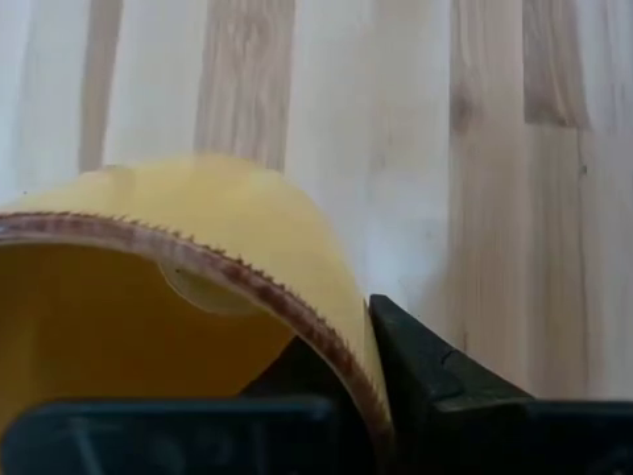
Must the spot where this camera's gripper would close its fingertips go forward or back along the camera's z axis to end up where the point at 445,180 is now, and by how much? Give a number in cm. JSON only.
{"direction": "forward", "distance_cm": 11.7}

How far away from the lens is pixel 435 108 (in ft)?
0.759

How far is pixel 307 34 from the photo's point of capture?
0.771 ft

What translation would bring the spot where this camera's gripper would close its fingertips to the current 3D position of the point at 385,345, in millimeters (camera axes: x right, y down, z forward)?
(2, 2, -28)

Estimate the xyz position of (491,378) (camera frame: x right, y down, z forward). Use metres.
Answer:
(0.027, 0.022, 0.065)

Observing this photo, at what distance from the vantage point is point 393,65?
9.20 inches

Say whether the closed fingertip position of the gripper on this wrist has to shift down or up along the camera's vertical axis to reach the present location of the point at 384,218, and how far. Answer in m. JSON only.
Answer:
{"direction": "up", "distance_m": 0.029}

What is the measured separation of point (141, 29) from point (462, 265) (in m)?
0.215

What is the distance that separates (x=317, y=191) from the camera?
223 mm

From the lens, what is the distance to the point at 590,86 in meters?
0.238

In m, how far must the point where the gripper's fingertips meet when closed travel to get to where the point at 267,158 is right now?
0.135

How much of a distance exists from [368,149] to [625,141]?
14.5cm

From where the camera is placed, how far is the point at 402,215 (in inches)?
8.77

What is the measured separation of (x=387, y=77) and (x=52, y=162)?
0.182 m

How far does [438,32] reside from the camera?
238 millimetres

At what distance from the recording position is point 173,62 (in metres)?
0.230

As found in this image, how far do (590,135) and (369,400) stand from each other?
0.237 m

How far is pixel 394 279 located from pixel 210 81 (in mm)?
144

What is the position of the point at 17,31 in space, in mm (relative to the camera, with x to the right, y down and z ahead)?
(-160, -110, 226)

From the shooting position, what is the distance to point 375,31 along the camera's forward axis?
0.774 ft

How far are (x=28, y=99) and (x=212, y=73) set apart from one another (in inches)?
3.81

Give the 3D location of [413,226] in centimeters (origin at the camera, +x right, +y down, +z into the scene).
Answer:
(5.1, -0.6, 22.2)
